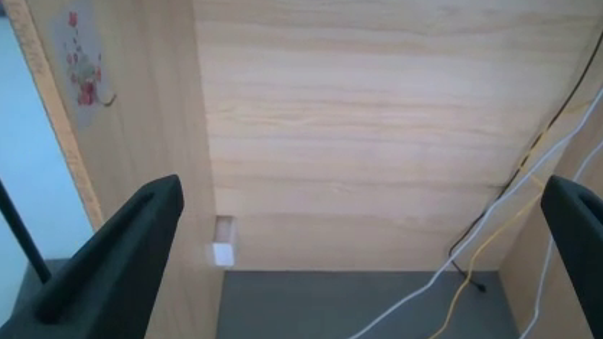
distance camera to the spot at (260,243): 1109 millimeters
farther object (the spot at (32,163) | the spot at (563,75)): The spot at (32,163)
estimated depth of the spot at (371,18): 779 millimeters
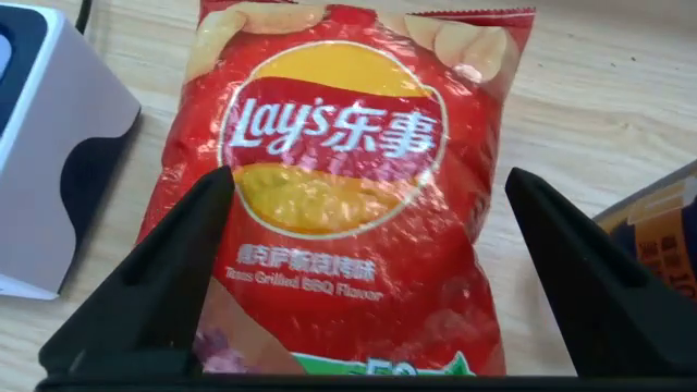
distance camera to the spot at (351,164): 121 millimeters
farther object (the spot at (257,51) | the spot at (183,216)): The spot at (257,51)
estimated depth of the spot at (646,132): 220 millimeters
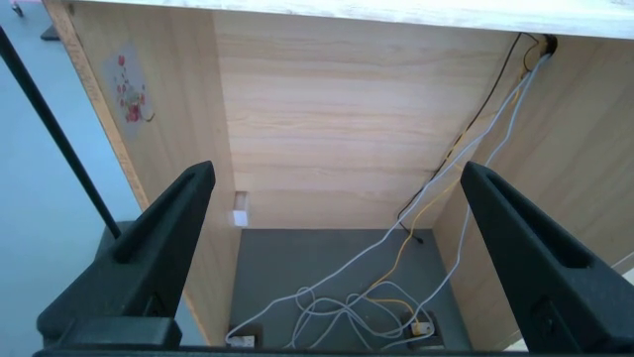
distance camera to the spot at (358,37): 718 millimeters
farther object (the spot at (237,300) | the spot at (388,115)): The spot at (237,300)
estimated depth of the spot at (221,124): 773 millimeters
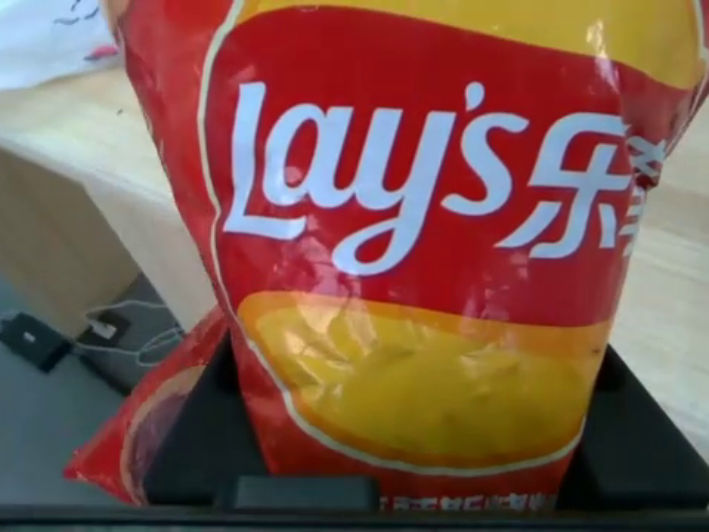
distance camera to the spot at (76,167): 325 millimeters
farther object (the spot at (65,290) | the spot at (470,464)): The spot at (65,290)
estimated depth of the spot at (34,121): 350 millimeters
